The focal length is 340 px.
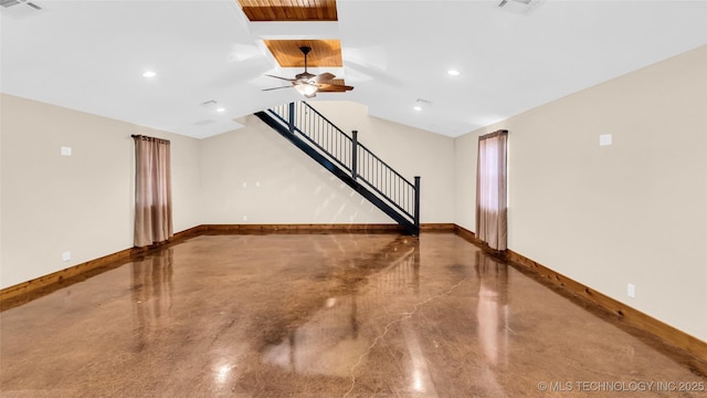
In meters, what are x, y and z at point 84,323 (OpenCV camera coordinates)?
(-2.65, 1.23, 3.32)

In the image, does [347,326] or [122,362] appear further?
[347,326]

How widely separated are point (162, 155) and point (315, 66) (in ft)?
12.9

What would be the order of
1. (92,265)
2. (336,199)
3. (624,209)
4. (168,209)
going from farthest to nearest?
(336,199) → (168,209) → (92,265) → (624,209)

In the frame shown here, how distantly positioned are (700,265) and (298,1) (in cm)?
426

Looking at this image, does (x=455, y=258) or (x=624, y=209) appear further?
(x=455, y=258)

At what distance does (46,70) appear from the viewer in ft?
12.1

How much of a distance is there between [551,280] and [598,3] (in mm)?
3445

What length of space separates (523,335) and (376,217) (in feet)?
19.8

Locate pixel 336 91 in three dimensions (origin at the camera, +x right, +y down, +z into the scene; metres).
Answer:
(-0.30, -1.86, 5.81)

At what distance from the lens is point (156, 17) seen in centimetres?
308

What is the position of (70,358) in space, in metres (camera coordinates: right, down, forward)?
(-2.24, 1.26, 2.65)

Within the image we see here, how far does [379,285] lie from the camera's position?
14.5ft

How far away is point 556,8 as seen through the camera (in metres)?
2.64

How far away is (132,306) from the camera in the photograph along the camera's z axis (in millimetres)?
3732

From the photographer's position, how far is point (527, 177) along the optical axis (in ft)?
17.4

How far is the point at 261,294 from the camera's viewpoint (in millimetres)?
4098

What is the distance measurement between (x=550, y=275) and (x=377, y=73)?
381 centimetres

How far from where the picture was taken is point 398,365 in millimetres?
2537

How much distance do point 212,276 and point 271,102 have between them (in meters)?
3.69

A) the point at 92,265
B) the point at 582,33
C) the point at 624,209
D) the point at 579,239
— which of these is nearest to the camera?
the point at 582,33

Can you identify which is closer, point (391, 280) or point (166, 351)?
point (166, 351)

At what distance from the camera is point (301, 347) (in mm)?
2807
